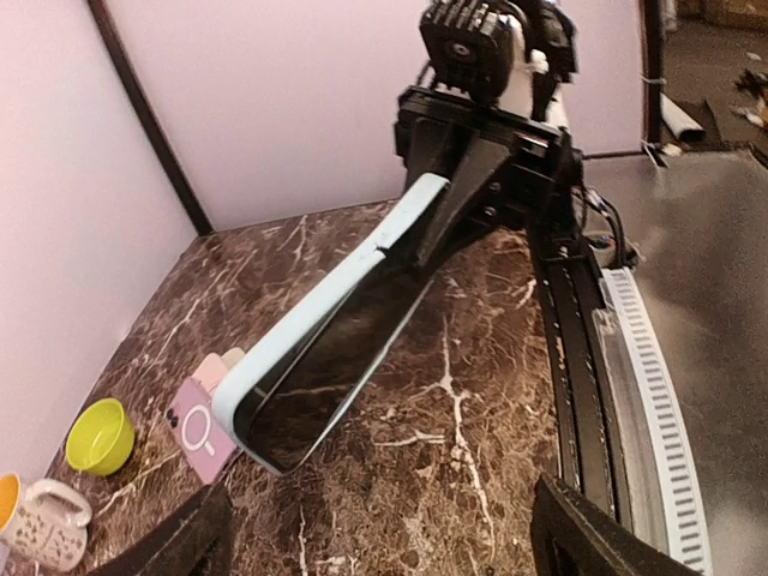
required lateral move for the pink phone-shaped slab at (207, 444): Left.
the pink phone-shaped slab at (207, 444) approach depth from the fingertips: 9.7 inches.
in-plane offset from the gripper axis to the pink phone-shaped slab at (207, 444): 7.6 inches to the left, then 9.5 inches down.
